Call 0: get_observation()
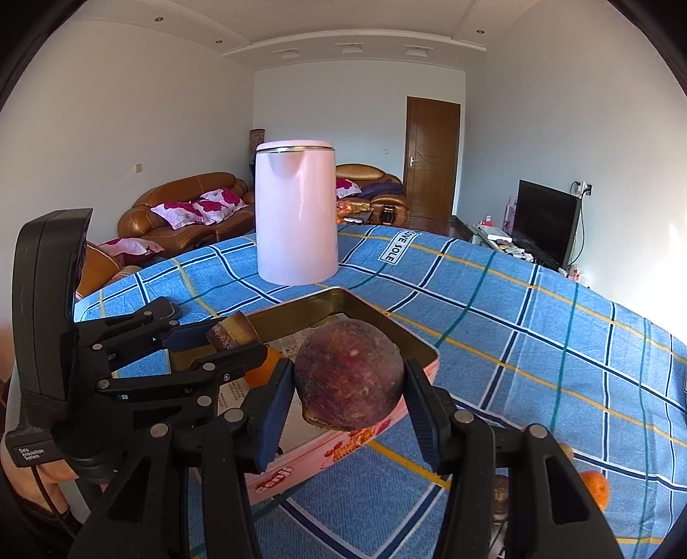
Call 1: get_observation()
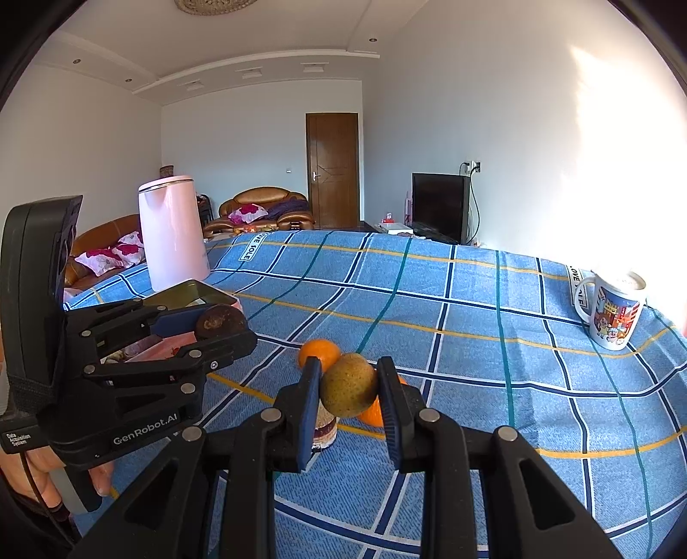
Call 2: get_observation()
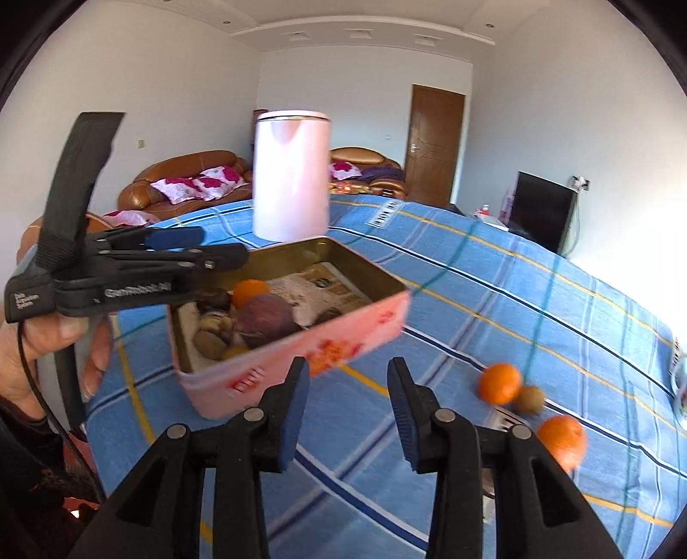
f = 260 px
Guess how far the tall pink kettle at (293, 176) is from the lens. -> Estimated at 14.6in.
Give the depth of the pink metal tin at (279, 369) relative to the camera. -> Around 6.7in.
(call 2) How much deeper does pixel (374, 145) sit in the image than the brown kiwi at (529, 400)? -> Roughly 139.4in farther from the camera.
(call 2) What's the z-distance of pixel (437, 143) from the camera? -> About 140.8in from the camera.
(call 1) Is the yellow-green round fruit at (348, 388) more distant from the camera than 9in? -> no
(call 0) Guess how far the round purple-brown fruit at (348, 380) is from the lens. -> Roughly 3.7in from the viewpoint.
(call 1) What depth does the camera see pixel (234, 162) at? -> Approximately 142.8in.
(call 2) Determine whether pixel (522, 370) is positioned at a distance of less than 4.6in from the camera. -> no
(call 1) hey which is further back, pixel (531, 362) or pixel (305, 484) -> The farther one is pixel (531, 362).
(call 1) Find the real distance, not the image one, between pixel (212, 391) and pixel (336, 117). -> Best guess: 183.3in.
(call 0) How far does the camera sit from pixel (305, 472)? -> 5.7in, roughly.
